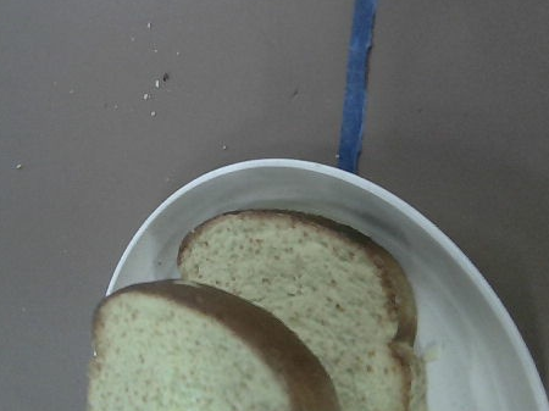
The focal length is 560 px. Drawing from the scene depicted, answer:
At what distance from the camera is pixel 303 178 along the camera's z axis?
0.676 ft

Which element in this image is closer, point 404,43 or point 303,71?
point 404,43

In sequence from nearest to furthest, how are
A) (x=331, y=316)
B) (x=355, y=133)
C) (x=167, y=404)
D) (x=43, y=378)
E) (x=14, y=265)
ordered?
(x=167, y=404) < (x=331, y=316) < (x=355, y=133) < (x=43, y=378) < (x=14, y=265)

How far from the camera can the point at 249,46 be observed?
25.7 cm

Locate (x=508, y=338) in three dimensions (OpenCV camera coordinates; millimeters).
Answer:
(70, 40, 175)

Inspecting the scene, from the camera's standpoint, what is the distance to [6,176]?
374 mm

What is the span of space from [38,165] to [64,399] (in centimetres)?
14.4

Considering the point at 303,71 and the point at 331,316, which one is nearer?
the point at 331,316

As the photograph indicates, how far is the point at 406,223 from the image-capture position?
0.191 metres

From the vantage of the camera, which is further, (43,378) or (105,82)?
(43,378)

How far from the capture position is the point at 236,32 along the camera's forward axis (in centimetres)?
26.2

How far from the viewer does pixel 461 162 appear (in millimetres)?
201

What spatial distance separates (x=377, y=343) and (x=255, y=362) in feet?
0.207

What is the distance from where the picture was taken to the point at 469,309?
0.613ft

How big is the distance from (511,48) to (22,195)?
0.985 ft

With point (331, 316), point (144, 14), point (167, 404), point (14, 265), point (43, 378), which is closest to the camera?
point (167, 404)

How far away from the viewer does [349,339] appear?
0.636 ft

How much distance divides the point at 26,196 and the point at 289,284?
232 mm

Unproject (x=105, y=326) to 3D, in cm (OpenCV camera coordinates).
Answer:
(-4.9, 3.5, 16.2)

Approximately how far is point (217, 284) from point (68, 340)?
0.157 m

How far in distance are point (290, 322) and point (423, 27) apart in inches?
4.66

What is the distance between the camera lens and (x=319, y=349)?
0.196m

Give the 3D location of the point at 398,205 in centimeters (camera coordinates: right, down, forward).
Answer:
(4.1, 0.0, 19.0)
